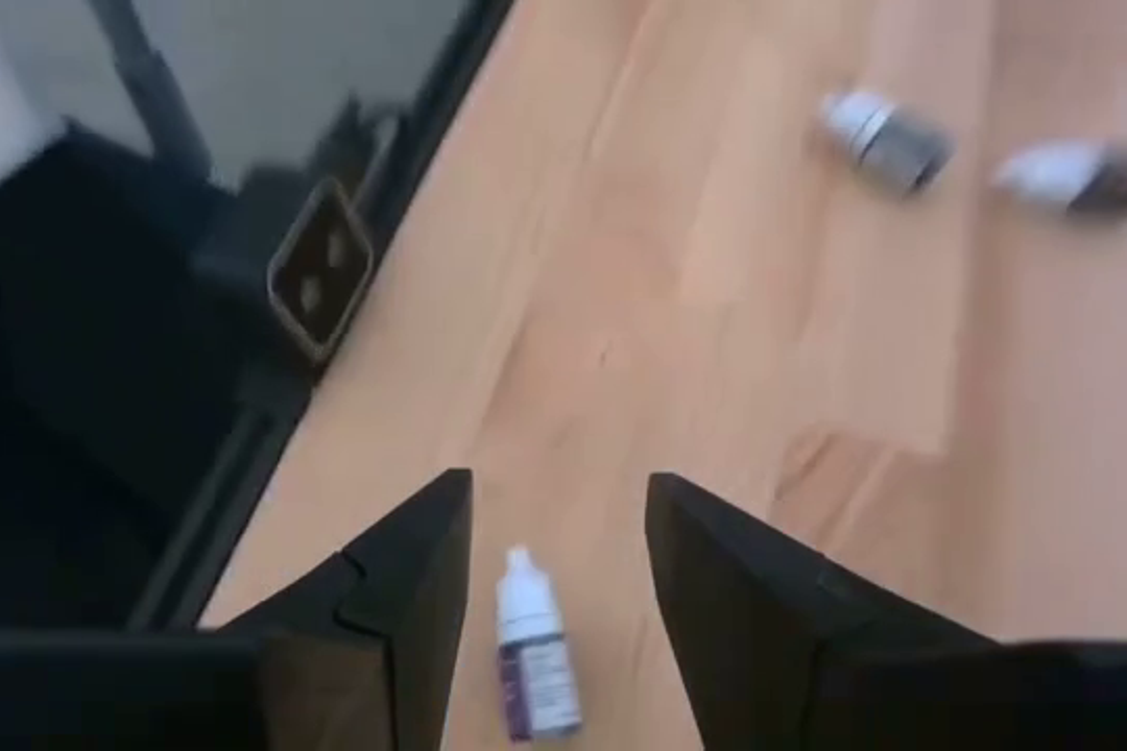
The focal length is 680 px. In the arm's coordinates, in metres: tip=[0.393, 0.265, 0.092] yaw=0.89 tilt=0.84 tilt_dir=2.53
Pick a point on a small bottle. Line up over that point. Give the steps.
Small bottle: pixel (533, 658)
Going straight down, the gripper lands at: (574, 597)
Offset right in the image ≈ -0.011 m
Offset up in the image ≈ -0.018 m
Image right, in the arm's axes = (cos(yaw), sin(yaw)) = (cos(0.89), sin(0.89)) = (0.629, 0.777)
Image up, in the arm's axes = (-sin(yaw), cos(yaw)) = (-0.777, 0.629)
Move = offset right × image right + offset up × image up = -0.011 × (0.629, 0.777) + (-0.018) × (-0.777, 0.629) = (0.007, -0.020) m
New position = tip + move = (0.393, 0.265) + (0.007, -0.020) = (0.400, 0.245) m
Distance to move = √(0.007² + (-0.020)²) = 0.021 m
Lined up before moving (within 0.02 m)? 0.021 ≥ 0.02, so no
